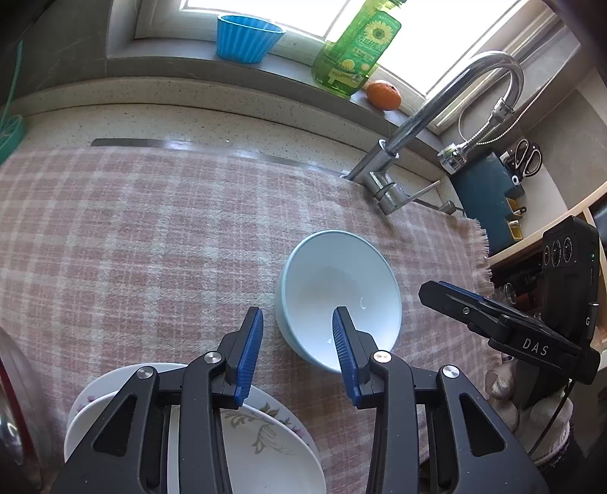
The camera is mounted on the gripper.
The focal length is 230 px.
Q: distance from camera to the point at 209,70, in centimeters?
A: Around 25.6 centimeters.
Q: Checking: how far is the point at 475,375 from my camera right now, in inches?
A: The camera is 11.7 inches from the point at 475,375.
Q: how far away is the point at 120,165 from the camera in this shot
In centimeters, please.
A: 18.4 centimeters, roughly.
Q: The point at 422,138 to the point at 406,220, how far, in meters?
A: About 0.263 meters apart.
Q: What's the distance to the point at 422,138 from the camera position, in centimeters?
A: 44.7 centimeters from the camera.
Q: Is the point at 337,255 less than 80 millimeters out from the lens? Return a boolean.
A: False
